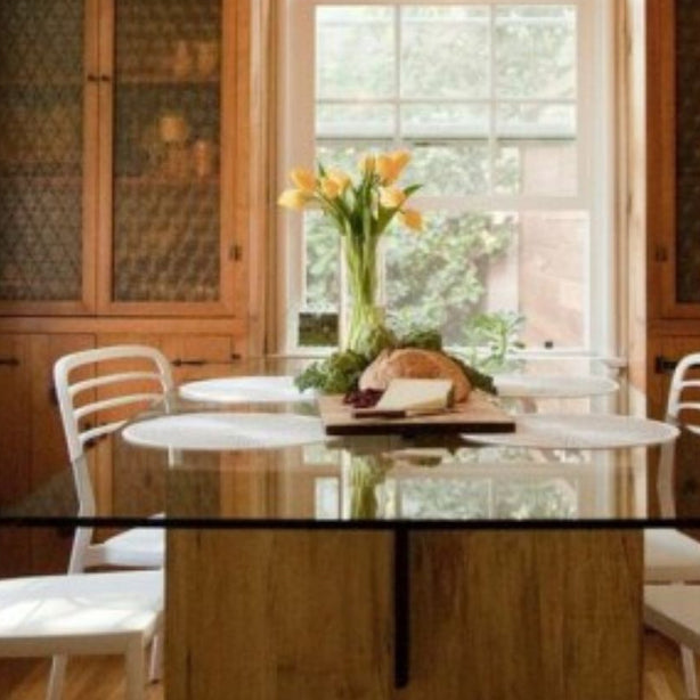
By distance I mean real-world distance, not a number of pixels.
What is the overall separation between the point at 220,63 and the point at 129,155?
40 centimetres

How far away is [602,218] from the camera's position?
14.0 ft

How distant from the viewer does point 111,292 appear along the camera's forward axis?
3991 millimetres

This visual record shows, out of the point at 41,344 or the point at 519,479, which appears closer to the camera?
the point at 519,479

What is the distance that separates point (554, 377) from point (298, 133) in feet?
4.96

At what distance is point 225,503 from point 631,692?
27.1 inches

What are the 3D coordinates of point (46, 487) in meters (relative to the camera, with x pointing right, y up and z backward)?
(-0.45, -0.21, -1.97)

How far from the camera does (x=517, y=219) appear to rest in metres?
4.32

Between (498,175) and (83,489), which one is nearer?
(83,489)

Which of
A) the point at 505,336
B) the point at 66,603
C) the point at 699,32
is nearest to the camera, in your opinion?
the point at 66,603

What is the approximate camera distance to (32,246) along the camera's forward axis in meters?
4.02

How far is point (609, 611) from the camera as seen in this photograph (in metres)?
1.94

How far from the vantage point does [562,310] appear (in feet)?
14.2

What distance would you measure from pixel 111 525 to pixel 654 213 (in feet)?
8.32

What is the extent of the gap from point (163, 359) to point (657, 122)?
1629 mm

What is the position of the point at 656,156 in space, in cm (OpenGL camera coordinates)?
(91, 58, -385)

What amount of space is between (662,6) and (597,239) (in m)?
0.80

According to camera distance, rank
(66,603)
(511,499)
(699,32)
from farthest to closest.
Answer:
(699,32), (66,603), (511,499)

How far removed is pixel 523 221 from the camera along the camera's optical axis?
432 centimetres

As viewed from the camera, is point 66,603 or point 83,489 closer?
point 83,489

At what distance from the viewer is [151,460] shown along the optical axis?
2.13 metres

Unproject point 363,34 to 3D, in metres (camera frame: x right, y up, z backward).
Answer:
(0.04, 1.04, -4.30)

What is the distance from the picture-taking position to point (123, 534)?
124 inches
